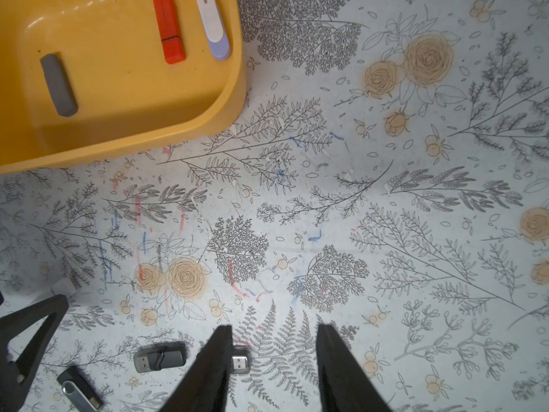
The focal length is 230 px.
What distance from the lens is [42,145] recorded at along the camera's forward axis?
236 mm

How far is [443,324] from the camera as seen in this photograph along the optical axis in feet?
0.687

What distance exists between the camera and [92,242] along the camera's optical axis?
9.56 inches

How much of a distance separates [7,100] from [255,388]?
358mm

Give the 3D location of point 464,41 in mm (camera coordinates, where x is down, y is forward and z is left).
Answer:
(-130, 194, -161)

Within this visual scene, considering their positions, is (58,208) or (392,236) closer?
(392,236)

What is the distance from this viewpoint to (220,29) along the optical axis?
202mm

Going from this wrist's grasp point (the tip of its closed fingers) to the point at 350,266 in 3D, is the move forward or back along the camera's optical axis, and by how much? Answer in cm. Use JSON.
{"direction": "forward", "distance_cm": 12.0}

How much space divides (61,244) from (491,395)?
0.443m

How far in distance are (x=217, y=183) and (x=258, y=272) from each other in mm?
90

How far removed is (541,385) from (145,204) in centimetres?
39.7

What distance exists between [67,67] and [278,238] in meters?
0.265

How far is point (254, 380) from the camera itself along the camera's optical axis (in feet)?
0.761

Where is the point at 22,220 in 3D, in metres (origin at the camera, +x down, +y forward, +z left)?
(0.015, 0.251, 0.275)

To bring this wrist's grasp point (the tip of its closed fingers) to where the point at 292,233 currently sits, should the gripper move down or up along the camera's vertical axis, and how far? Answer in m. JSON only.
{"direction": "up", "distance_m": 0.026}

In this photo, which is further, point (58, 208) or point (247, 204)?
point (58, 208)

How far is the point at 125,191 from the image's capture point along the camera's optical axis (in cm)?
23.6

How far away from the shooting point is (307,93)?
21.0 centimetres

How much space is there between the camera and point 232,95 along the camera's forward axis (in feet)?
0.518

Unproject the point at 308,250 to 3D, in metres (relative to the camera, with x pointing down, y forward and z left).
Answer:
(0.039, 0.218, -0.032)

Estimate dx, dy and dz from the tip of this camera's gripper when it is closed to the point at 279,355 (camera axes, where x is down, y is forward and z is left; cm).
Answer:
(8.7, 13.2, -0.4)

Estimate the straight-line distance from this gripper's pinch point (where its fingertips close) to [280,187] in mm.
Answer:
140

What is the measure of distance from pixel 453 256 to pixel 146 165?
11.82 inches

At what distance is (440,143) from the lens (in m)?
0.201
